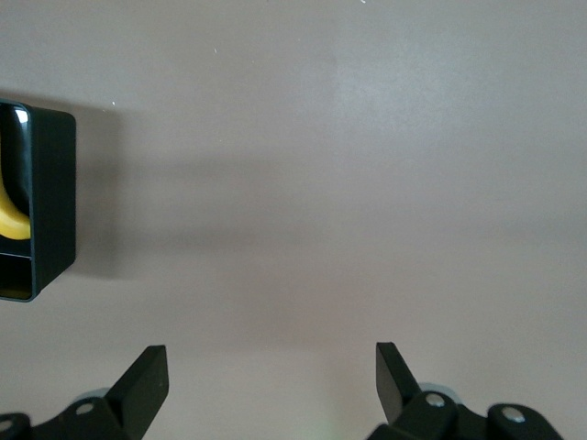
Query: Which way should I jog the tool to line it up with the box seen at (50, 203), left or right? Reply in plain English. It may not be in the frame, in which case answer N/A.
Result: In the photo, the box seen at (50, 203) is found to the left of the gripper.
